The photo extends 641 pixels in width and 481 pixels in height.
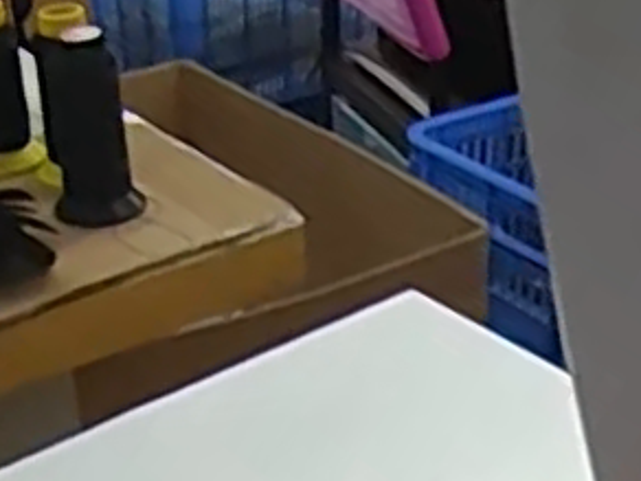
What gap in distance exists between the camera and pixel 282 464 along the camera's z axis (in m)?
0.67

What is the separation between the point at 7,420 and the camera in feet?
2.68

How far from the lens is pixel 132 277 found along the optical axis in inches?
32.58

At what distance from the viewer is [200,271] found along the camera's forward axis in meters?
0.86

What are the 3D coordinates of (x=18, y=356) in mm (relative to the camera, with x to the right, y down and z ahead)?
(-181, 69, 795)

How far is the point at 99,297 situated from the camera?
81.5cm

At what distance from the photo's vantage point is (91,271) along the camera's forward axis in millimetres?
819

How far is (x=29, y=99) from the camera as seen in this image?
92.7cm

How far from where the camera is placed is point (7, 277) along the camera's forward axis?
782 millimetres

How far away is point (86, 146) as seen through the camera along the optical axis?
2.851ft
